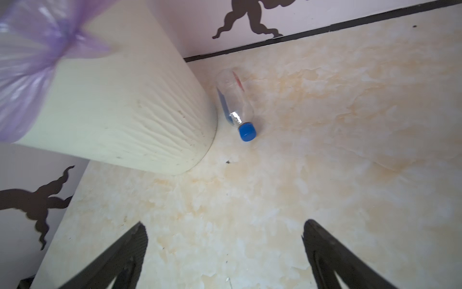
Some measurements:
Question: Were the blue cap at (x=247, y=131) and the pale lilac bag liner swapped, would the camera then see the pale lilac bag liner to the left or right of the blue cap at (x=247, y=131)?
Answer: right

Question: From the camera's viewpoint, on which side of the blue cap at (x=247, y=131) is the pale lilac bag liner located: left or right?
Answer: left

Question: A robot ignoring depth compares the image sizes of the blue cap at (x=247, y=131) and the pale lilac bag liner. Would it overestimate or underestimate the true size of the blue cap at (x=247, y=131) relative to the pale lilac bag liner?
Answer: underestimate

